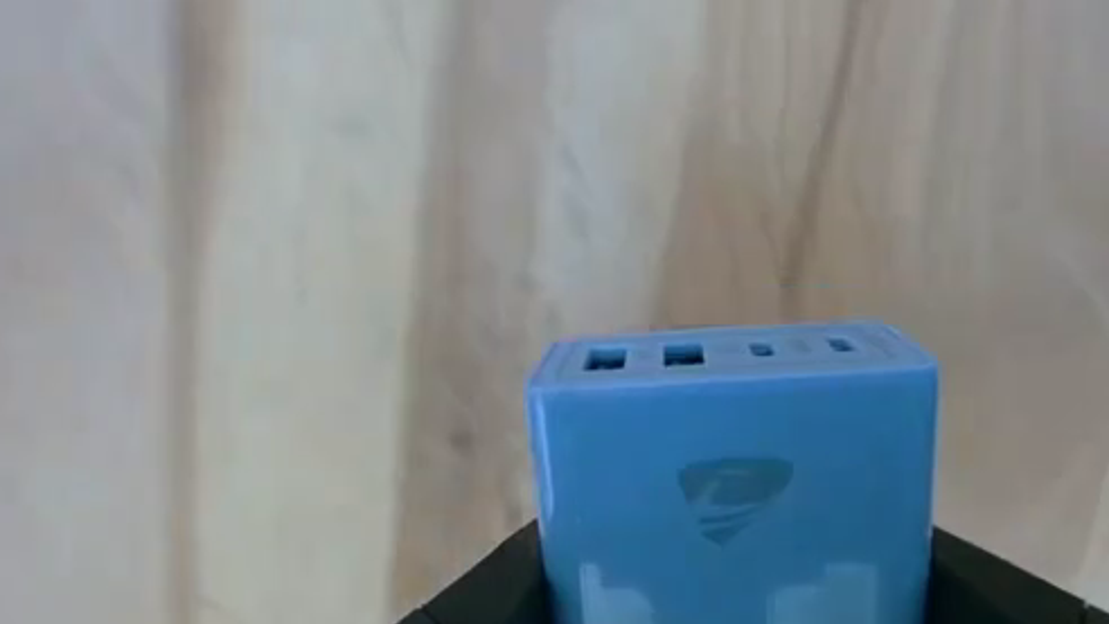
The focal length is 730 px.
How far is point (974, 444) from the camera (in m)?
0.139
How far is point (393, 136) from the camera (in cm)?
13.1
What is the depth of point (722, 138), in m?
0.128
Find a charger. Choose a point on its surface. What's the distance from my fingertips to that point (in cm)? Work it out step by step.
Where the fingertips would meet: pixel (722, 541), depth ≈ 11.0 cm
Charger: pixel (735, 438), depth ≈ 7.9 cm
Ahead = object depth - fingertip depth = 7.9 - 11.0 = -3.1 cm
Right of the fingertips ≈ -0.1 cm
Down from the fingertips ≈ -1.6 cm
Straight-line distance = √(ahead² + right² + down²) = √((-3.1)² + (-0.1)² + (-1.6)²) = 3.5 cm
